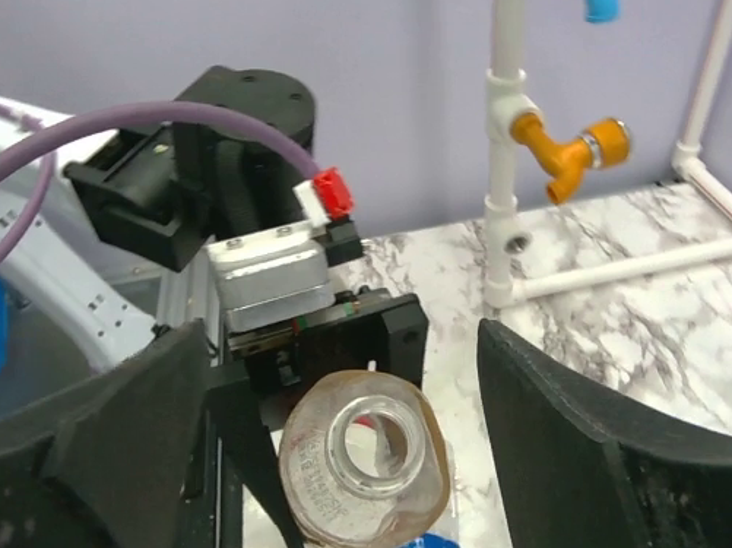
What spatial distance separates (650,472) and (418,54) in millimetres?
707

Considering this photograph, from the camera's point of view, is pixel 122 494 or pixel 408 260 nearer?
pixel 122 494

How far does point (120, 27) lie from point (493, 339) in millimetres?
646

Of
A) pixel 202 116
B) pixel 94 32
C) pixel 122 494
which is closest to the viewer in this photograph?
pixel 122 494

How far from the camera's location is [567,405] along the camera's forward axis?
0.289 feet

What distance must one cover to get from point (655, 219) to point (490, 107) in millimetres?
428

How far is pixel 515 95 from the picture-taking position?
1.660 feet

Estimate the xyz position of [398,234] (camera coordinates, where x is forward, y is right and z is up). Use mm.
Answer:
(859, 48, 59)

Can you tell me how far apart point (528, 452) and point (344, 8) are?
0.641 m

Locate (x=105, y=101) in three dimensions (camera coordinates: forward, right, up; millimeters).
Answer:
(680, -313, 208)

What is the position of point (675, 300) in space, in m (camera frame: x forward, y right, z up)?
(0.717, 0.390, -0.033)

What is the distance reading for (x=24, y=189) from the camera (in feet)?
1.278

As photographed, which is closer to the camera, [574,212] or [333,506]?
[333,506]

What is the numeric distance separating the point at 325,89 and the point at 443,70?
0.153m

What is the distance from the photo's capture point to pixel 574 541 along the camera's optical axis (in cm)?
8.2

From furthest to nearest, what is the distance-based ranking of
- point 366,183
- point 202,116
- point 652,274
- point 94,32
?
point 366,183, point 652,274, point 94,32, point 202,116

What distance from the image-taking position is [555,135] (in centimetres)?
82.0

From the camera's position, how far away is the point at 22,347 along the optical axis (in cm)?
78.4

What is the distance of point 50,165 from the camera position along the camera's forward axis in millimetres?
340

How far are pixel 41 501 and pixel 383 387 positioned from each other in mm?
140

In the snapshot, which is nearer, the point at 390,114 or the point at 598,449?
the point at 598,449

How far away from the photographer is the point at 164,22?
0.628m

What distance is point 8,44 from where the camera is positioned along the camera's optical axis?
0.618 m
